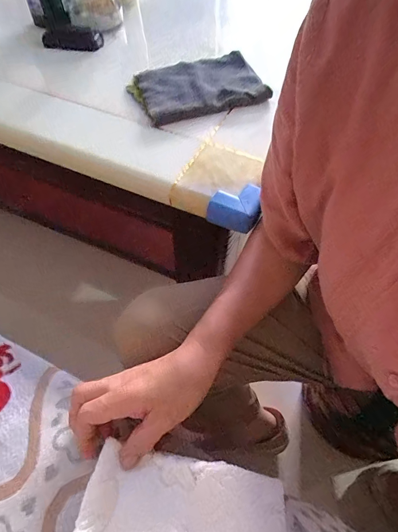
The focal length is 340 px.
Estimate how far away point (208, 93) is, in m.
0.543
